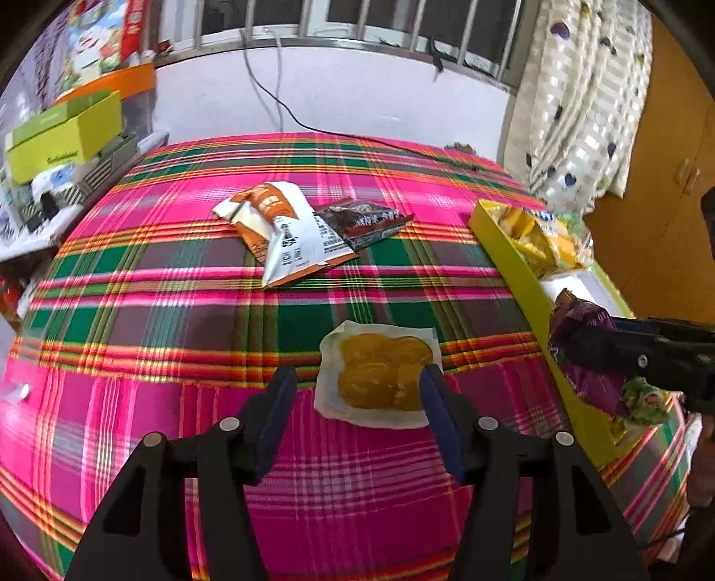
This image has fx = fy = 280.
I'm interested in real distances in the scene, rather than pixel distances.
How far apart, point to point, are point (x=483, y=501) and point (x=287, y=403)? 7.6 centimetres
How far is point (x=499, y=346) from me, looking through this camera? 18.2 centimetres
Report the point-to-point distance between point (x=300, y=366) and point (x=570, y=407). 19.5 centimetres
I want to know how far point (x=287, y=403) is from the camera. 9.7 centimetres
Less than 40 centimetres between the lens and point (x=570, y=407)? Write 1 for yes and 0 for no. 1
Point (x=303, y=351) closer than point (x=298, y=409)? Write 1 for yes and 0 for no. 0
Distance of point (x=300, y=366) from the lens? 15.4 centimetres
